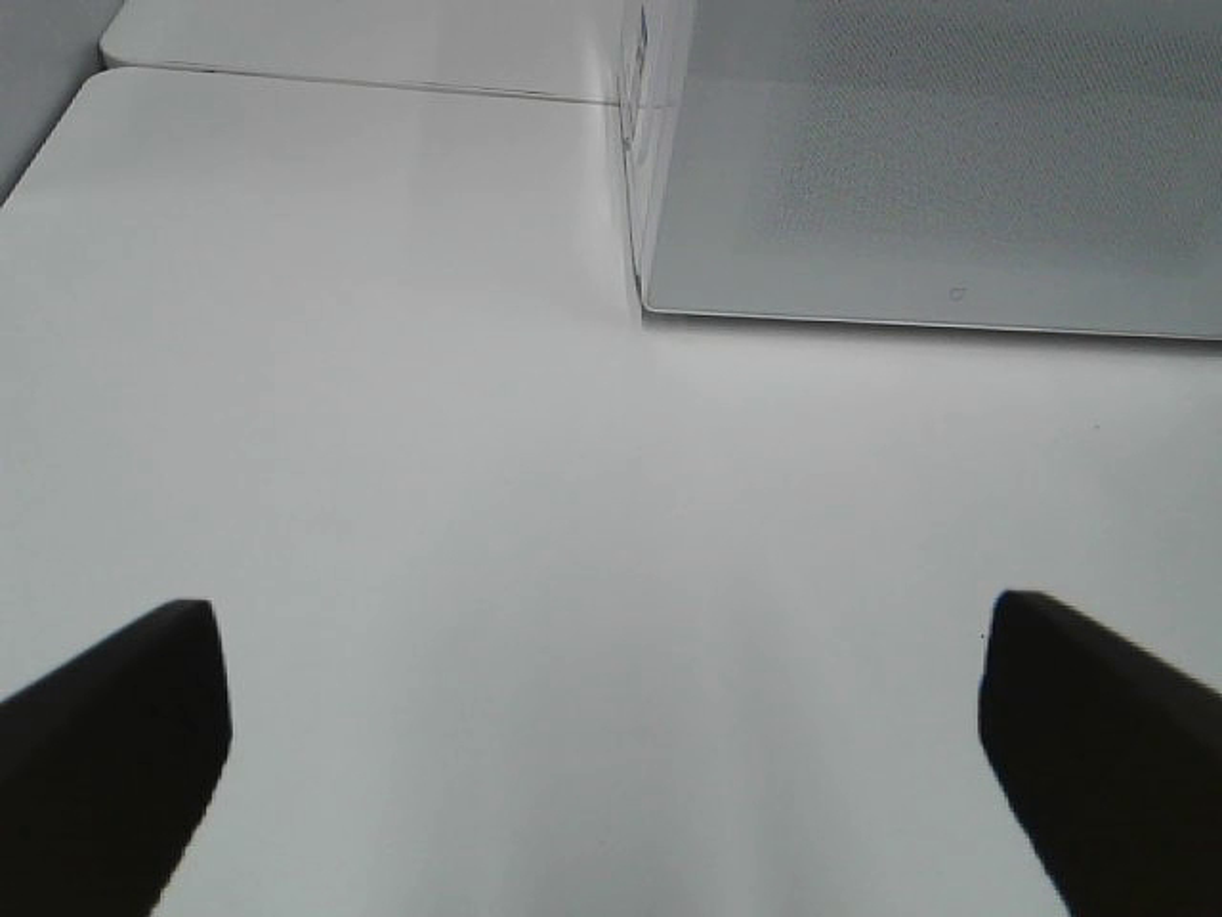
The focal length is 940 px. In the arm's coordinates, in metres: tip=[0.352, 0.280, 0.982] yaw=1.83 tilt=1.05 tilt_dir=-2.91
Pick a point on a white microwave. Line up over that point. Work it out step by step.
White microwave: at (965, 163)
Where the gripper would land: below the image
Error right in the image ≈ 0.185 m
Error up in the image ≈ 0.335 m
Image right, in the arm's axes = (cos(yaw), sin(yaw)) = (cos(1.83), sin(1.83)) = (-0.256, 0.967)
Image up, in the arm's axes = (-sin(yaw), cos(yaw)) = (-0.967, -0.256)
Move = error right * image right + error up * image up = 0.185 * (-0.256, 0.967) + 0.335 * (-0.967, -0.256) = (-0.371, 0.093) m
Goal = tip + move = (0.352, 0.280) + (-0.371, 0.093) = (-0.019, 0.373) m
Distance to move = sqrt((-0.371)^2 + 0.093^2) = 0.382 m
Lined up before moving (within 0.02 m)? 0.382 >= 0.02, so no
